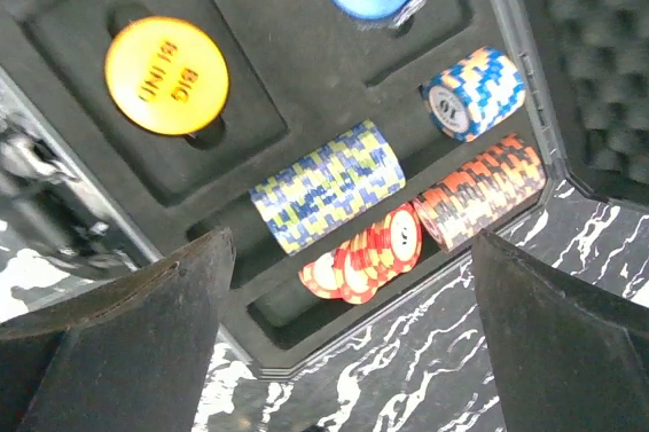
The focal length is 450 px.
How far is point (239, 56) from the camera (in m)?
0.201
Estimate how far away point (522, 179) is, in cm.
23.8
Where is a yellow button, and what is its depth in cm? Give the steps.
Position in the image: (166, 75)
Endpoints: (127, 115), (206, 36)
Size in the image = √((206 - 127)² + (115 - 36)²) = 112 px
True size ≈ 4.8 cm
Depth = focal length · true size / size in the image = 450 · 4.8 / 112 = 19.3 cm
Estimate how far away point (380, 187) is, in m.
0.210
